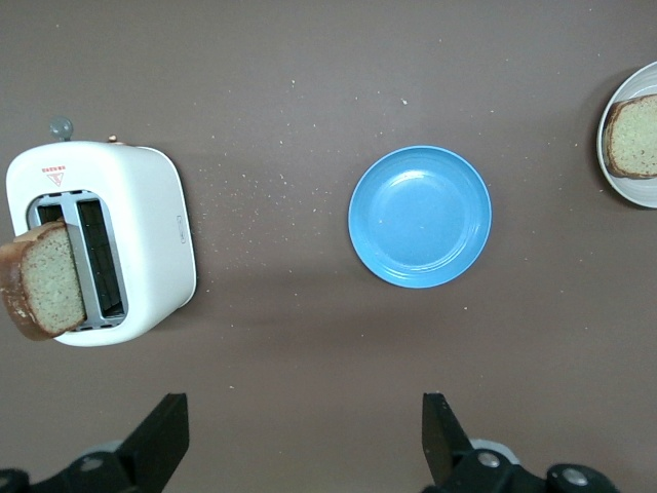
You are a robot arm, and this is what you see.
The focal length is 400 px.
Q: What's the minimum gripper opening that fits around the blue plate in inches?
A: Just about 7.7 inches.
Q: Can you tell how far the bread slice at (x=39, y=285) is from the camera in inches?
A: Its depth is about 14.5 inches.
